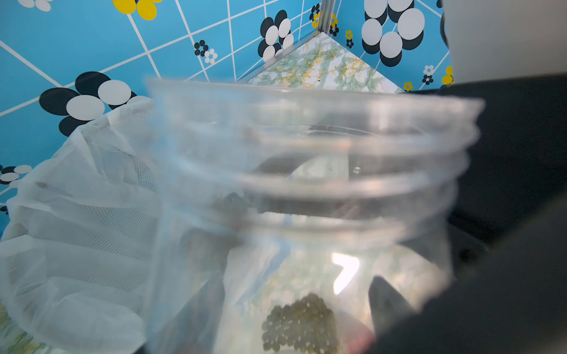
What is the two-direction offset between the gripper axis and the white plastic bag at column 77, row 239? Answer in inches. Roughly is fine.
You'd move 9 in to the left and 3 in down.
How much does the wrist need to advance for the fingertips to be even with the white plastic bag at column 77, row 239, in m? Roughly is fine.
About 0.09 m.
